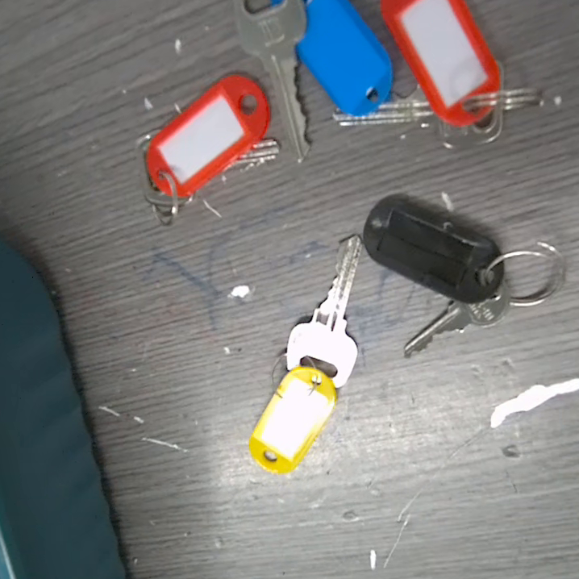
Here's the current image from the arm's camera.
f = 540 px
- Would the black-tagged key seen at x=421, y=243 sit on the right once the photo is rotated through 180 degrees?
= no
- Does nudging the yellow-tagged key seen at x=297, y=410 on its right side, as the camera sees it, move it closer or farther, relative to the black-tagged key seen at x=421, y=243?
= farther
